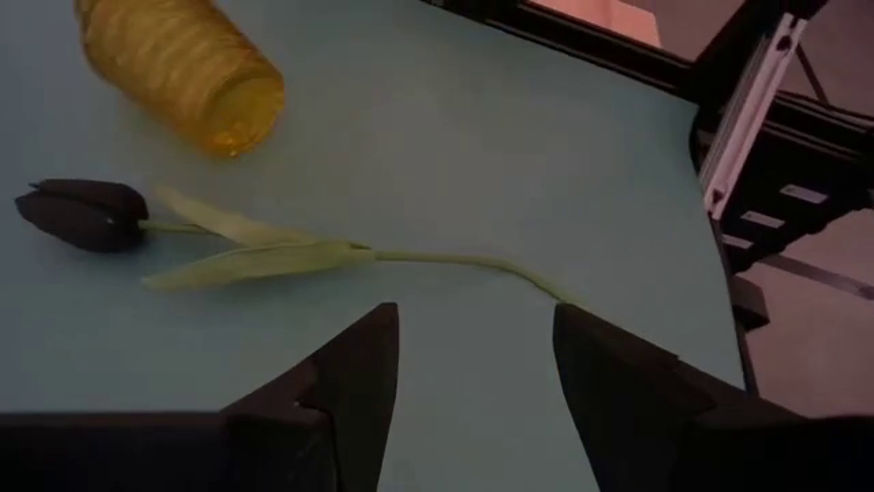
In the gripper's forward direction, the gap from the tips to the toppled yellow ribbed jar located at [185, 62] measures 14.1 cm.
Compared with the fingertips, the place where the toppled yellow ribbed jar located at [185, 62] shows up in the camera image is higher.
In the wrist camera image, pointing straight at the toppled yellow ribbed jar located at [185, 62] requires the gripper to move up.
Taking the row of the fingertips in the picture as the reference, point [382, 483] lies below it.
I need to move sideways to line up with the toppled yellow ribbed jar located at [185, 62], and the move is 13.8 cm left.
